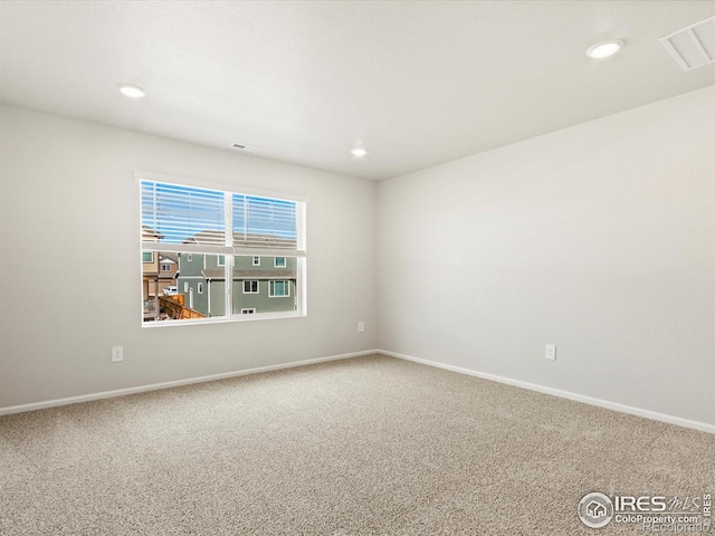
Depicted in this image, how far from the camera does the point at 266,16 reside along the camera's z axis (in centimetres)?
192

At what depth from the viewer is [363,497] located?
71.6 inches

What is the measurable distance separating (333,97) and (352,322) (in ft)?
9.50

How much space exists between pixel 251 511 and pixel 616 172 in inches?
131

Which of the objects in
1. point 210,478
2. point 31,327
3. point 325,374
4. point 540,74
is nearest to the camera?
point 210,478

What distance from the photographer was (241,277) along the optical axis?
167 inches

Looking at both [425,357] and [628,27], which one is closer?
[628,27]

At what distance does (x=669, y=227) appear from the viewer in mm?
2801

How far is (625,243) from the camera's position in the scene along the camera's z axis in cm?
301

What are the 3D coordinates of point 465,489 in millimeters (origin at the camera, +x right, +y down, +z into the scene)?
(513, 1056, 1883)

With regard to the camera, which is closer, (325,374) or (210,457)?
(210,457)

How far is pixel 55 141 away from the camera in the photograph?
312cm

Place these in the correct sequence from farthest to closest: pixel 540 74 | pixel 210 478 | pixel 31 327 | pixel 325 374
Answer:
1. pixel 325 374
2. pixel 31 327
3. pixel 540 74
4. pixel 210 478

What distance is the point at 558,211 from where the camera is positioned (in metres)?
3.42

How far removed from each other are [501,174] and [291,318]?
2.68 m

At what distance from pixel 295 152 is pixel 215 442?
9.13ft

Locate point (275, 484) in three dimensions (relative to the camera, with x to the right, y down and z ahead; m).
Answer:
(-0.40, 1.06, 1.94)

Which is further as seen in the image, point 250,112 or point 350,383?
point 350,383

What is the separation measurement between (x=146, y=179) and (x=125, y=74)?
1.22 m

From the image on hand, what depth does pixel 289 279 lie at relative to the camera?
4.66m

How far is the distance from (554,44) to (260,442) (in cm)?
285

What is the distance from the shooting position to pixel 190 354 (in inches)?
148

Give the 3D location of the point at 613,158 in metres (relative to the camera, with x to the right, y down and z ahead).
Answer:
(1.99, -0.85, 3.07)
